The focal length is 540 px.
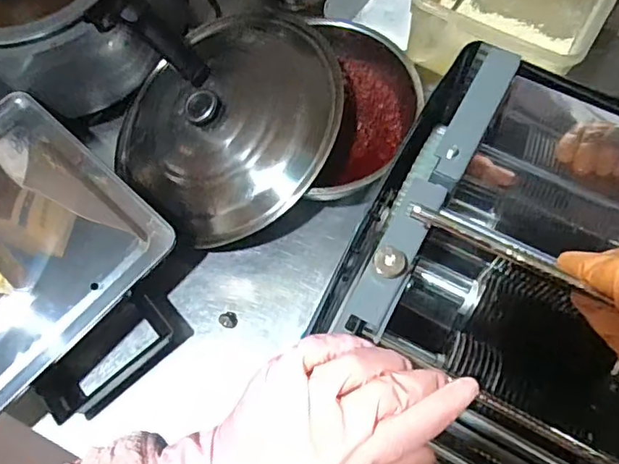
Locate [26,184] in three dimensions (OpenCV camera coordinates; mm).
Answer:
(-347, -58, 643)

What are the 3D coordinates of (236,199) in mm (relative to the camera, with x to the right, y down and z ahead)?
(-86, -38, 622)

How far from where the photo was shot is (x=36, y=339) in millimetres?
545

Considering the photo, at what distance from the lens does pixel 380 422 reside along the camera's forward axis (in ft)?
0.921

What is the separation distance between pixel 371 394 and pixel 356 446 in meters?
0.027

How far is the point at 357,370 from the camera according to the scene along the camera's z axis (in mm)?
284

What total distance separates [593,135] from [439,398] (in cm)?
34.2

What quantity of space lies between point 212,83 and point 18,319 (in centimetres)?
34.9

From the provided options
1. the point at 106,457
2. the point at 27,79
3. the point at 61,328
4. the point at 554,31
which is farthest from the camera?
the point at 554,31

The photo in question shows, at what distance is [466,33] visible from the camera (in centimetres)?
56.6

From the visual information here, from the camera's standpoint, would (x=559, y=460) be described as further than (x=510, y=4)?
No

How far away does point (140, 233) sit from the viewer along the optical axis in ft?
1.902

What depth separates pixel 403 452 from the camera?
279 mm

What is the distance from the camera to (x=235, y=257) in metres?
0.660

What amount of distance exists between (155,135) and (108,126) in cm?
9.2

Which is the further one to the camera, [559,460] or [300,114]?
[300,114]

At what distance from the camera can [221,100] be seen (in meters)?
0.642

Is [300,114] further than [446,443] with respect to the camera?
Yes

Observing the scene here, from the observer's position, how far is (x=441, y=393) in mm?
297

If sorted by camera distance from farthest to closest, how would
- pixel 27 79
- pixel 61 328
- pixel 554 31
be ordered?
pixel 554 31, pixel 27 79, pixel 61 328

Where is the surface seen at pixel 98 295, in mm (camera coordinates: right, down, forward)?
(-221, 67, 552)

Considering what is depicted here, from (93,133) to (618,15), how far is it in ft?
2.501

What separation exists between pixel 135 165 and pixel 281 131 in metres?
0.220
